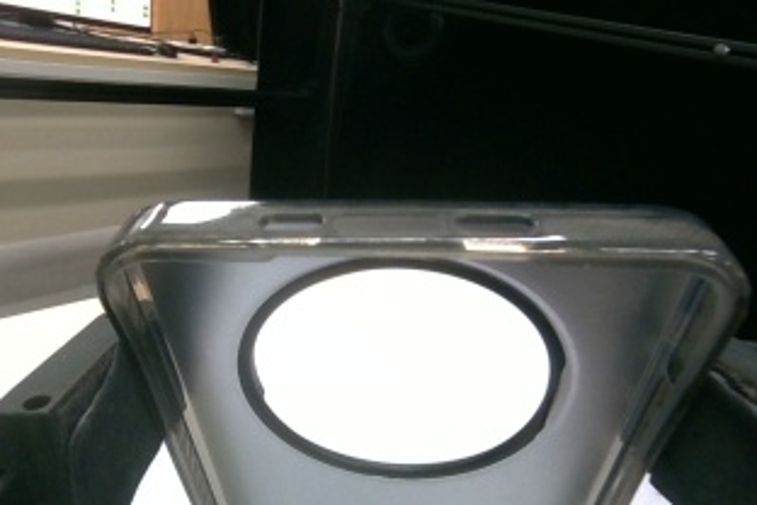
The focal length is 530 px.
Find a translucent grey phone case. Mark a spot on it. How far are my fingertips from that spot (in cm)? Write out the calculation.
Where the fingertips would meet: at (382, 326), depth ≈ 11.4 cm
Translucent grey phone case: at (622, 277), depth ≈ 6.4 cm
Ahead = object depth − fingertip depth = 6.4 − 11.4 = -5.0 cm
Right of the fingertips ≈ 2.5 cm
Down from the fingertips ≈ -0.9 cm
Total distance = √(ahead² + right² + down²) = √((-5.0)² + 2.5² + (-0.9)²) = 5.7 cm
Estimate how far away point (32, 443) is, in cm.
6.3
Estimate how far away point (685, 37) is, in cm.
101.7
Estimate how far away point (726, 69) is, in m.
0.988
